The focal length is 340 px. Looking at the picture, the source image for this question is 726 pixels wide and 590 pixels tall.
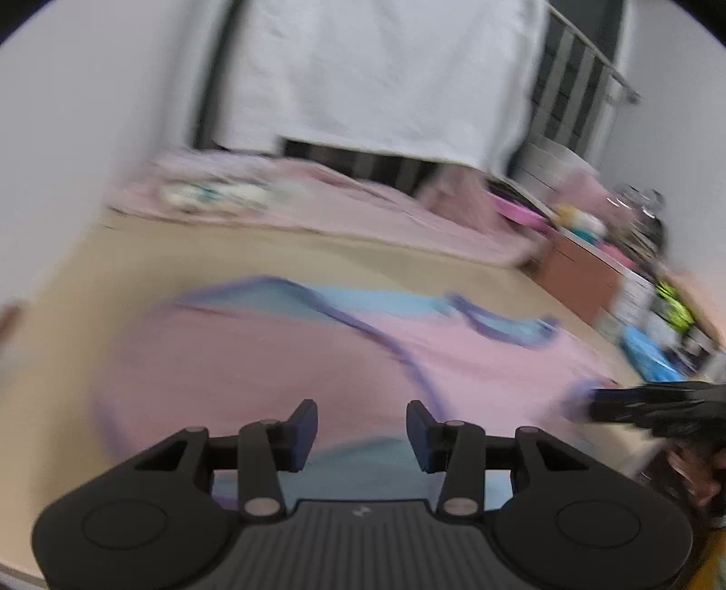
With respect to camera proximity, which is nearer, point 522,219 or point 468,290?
point 468,290

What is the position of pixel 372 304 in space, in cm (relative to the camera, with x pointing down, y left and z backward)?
(-2.5, -1.2, -38.0)

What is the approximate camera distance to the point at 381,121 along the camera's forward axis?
0.71 meters

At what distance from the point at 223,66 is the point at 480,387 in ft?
2.83

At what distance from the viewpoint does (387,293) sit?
0.42 metres

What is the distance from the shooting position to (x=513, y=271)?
0.72 metres

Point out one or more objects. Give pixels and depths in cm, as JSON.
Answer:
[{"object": "white sheet", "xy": [386, 77], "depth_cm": 64.0}, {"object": "rumpled pink blanket", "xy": [363, 204], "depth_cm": 70.8}, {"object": "brown box", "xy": [581, 277], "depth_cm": 60.3}]

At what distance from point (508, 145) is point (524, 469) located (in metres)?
0.99

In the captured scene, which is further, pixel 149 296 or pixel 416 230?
pixel 416 230

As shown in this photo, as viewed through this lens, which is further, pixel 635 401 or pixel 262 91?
pixel 262 91

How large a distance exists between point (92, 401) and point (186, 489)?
0.18 meters

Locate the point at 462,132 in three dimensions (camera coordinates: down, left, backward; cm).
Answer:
(-49.6, -25.6, -73.0)

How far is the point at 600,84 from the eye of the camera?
0.81m

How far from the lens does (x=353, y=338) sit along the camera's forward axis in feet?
1.03

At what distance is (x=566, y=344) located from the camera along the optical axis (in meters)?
0.45

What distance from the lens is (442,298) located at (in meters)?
0.45

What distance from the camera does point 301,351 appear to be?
0.28 m

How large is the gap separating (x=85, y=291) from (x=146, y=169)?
443 millimetres
